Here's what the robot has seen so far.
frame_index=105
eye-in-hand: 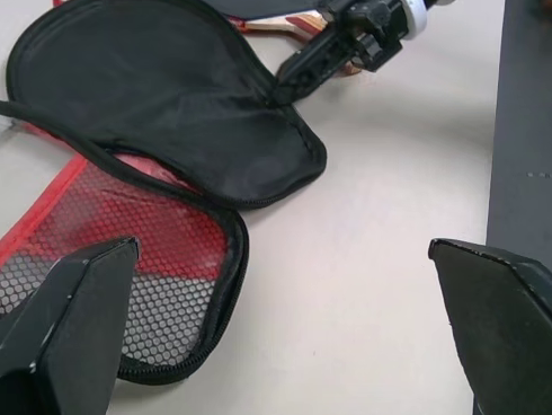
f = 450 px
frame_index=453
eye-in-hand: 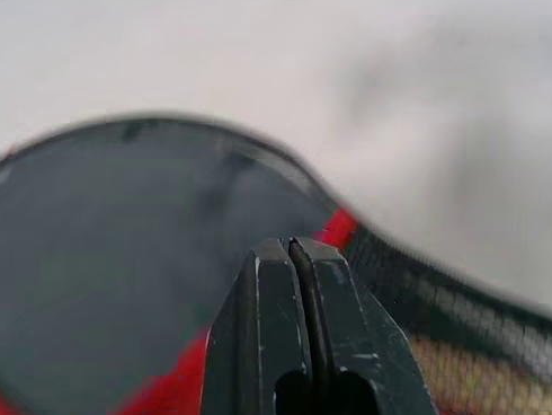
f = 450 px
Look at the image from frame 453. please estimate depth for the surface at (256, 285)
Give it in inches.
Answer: 2.9
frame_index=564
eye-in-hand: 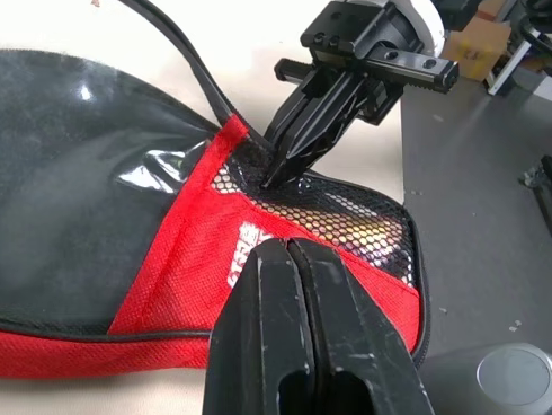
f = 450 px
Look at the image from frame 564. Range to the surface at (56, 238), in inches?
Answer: 6.8
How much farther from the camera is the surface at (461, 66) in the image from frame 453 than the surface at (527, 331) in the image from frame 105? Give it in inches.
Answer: 10.1
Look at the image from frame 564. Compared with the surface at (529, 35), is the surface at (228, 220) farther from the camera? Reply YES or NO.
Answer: NO
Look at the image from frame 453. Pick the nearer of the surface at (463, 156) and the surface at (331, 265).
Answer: surface at (331, 265)
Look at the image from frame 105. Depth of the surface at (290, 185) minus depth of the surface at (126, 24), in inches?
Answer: -4.4
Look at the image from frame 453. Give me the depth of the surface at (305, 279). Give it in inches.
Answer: 3.0
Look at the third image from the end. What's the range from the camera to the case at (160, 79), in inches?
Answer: 13.9
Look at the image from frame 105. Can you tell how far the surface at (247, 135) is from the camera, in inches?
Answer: 12.6
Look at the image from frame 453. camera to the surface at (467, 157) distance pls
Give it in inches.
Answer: 10.3
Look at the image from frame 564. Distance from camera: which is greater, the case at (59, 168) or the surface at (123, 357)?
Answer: case at (59, 168)
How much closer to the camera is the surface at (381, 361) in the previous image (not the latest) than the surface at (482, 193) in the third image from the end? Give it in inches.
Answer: 10.1
